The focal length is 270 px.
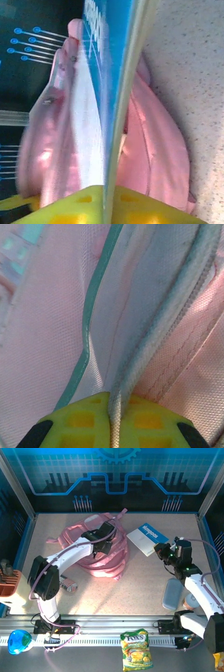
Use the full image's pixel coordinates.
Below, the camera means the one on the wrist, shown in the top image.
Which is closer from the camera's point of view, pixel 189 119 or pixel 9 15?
pixel 189 119

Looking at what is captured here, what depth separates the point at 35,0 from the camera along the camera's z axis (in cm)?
53.2

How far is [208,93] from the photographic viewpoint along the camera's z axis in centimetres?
29.4

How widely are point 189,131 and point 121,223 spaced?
0.262 metres

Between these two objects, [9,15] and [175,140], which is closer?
[175,140]

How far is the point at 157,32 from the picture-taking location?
37.1 cm

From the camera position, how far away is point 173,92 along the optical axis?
338 mm

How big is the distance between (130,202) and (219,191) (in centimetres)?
22.8

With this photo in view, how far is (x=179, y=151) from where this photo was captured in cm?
28.9

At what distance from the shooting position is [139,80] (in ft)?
1.118

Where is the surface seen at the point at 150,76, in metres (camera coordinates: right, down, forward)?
(0.054, -0.051, 0.377)

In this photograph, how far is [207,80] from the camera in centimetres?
29.6

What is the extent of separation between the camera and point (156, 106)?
0.994 feet

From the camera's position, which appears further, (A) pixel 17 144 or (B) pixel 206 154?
(A) pixel 17 144

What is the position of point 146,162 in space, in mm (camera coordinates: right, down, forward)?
(37, 54, 286)

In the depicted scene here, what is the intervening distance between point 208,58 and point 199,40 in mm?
27

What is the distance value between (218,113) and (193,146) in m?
0.049

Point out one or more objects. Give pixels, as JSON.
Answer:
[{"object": "book", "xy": [108, 72]}]
